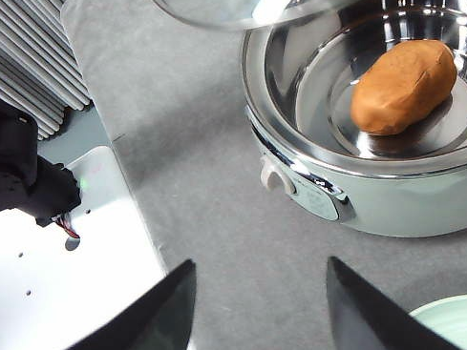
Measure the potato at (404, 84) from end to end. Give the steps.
Physical size ≈ 9.0 cm
Edges: (358, 126), (447, 47)
Size in pixels = √((447 - 358)² + (126 - 47)²) = 119 px
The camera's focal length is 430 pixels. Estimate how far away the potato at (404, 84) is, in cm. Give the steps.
Distance = focal length × physical size / size in pixels = 430 × 9.0 / 119 = 32.5 cm
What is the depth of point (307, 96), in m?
0.42
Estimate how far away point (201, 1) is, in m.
0.60
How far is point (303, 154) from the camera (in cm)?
29.3
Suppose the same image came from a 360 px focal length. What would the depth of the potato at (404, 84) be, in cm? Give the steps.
Distance = focal length × physical size / size in pixels = 360 × 9.0 / 119 = 27.2 cm
